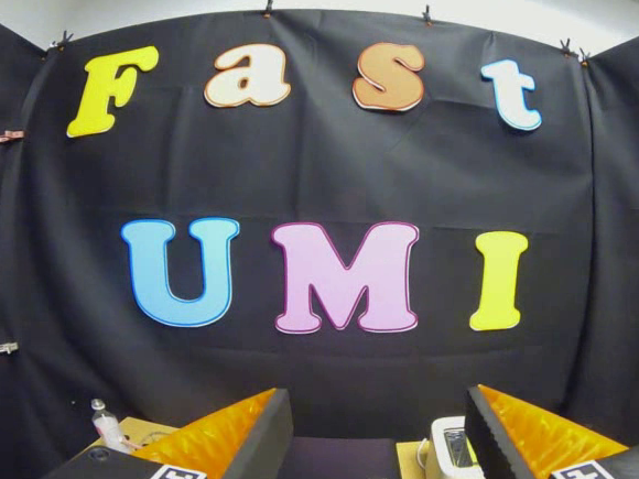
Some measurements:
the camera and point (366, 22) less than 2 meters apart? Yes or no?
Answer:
Yes
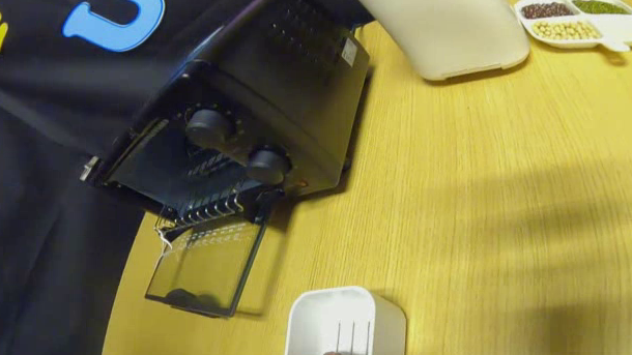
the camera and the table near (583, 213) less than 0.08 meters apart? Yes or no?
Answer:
No
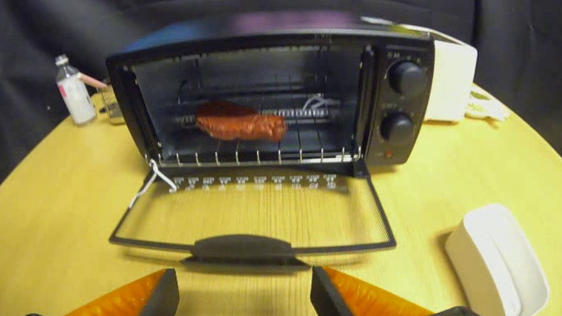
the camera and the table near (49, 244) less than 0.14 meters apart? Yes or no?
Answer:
No
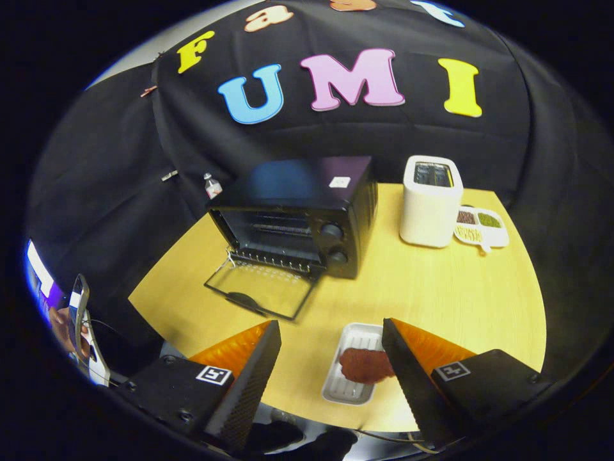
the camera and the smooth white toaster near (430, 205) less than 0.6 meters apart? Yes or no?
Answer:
Yes
